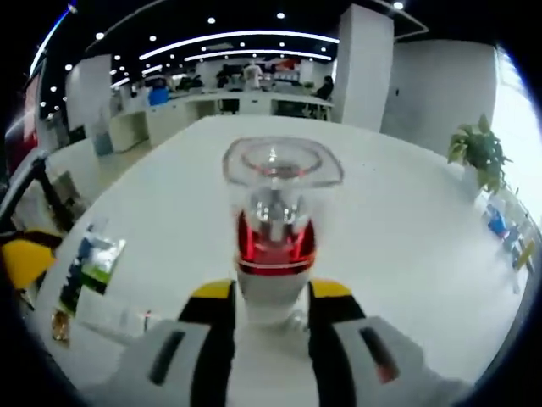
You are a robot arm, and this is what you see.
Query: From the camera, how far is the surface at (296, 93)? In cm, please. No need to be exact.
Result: Its depth is about 305 centimeters.
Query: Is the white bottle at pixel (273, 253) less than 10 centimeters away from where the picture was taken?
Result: yes
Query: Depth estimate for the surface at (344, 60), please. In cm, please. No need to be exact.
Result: 181 centimeters, roughly.
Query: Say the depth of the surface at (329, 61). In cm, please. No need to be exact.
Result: Estimated at 416 centimeters.
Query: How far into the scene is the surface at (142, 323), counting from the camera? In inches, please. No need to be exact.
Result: Estimated at 5 inches.
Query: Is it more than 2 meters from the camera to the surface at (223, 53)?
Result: yes
